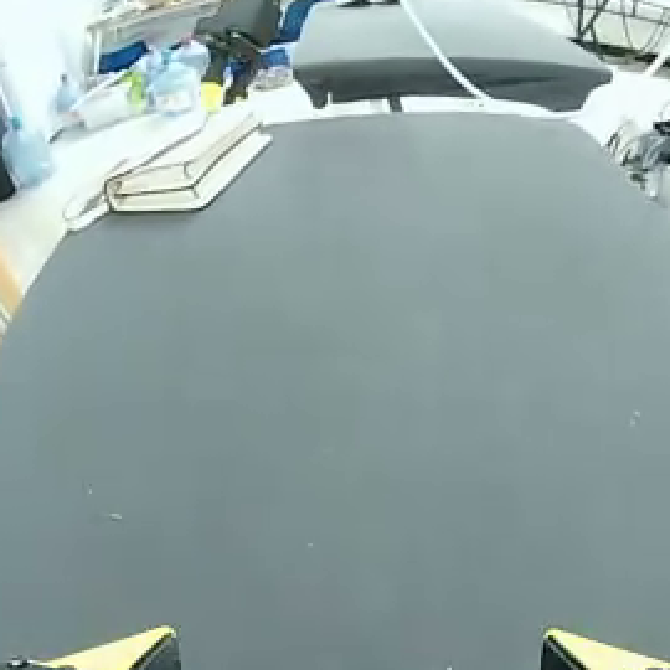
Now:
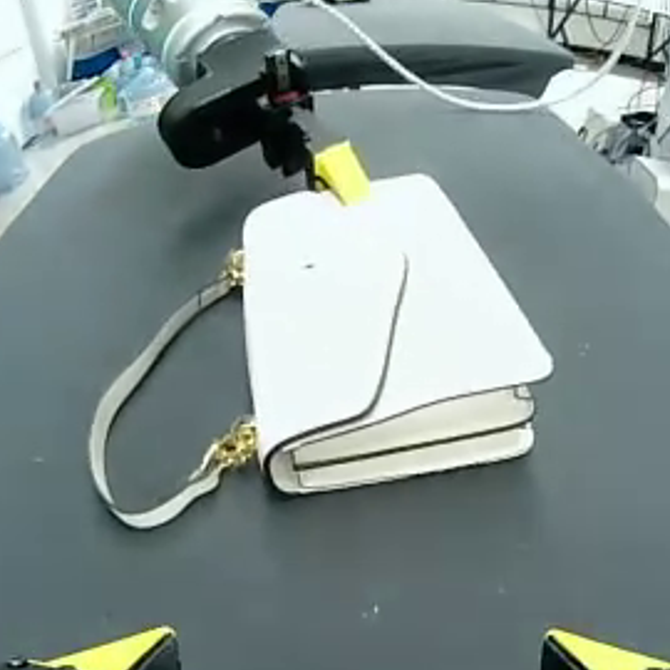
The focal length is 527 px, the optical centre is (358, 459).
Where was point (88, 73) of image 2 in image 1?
[115, 66]
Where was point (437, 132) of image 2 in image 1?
[488, 163]
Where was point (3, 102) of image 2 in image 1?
[30, 97]
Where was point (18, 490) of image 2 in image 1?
[95, 539]
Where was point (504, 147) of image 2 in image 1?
[554, 182]
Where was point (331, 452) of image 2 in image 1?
moved
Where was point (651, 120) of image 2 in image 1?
out of view
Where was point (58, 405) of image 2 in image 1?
[129, 453]
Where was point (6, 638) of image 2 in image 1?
out of view
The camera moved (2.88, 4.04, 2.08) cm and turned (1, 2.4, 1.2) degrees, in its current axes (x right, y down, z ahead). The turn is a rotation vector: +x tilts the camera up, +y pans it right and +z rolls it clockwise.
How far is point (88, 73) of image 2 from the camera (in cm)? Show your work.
In image 1: (115, 66)
Lens distortion: too large to triangulate
Estimated depth ≈ 303.6 cm
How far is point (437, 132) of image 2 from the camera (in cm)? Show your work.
In image 1: (488, 163)
Lens distortion: too large to triangulate
Estimated depth ≈ 51.7 cm
